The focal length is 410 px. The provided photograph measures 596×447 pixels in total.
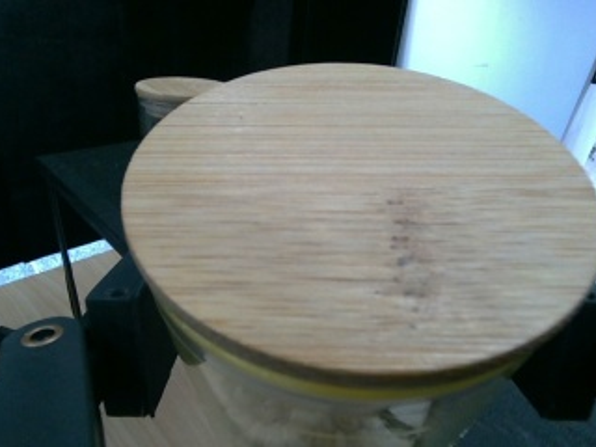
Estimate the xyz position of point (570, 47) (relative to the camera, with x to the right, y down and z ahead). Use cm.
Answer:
(93.3, -60.2, 138.6)

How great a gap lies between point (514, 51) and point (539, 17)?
122 mm

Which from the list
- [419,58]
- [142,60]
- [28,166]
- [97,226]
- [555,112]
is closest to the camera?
[97,226]

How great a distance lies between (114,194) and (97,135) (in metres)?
1.078

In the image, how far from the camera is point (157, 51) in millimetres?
1258

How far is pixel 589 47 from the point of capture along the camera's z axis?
4.449 feet

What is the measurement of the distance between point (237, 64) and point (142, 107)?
1345 mm

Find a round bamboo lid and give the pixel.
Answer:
(365,215)

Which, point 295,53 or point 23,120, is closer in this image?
point 23,120

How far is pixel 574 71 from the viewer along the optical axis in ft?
4.578

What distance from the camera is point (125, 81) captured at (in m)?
1.229

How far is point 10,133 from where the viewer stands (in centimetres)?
108.0

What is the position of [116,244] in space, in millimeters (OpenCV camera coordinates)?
(-121, 14, 267)

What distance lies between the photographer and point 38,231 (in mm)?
1252

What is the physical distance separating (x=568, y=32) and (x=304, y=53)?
91.8cm

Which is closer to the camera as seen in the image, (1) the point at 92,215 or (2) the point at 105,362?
(2) the point at 105,362

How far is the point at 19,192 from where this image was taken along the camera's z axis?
3.808 feet

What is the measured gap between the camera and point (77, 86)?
1143 mm
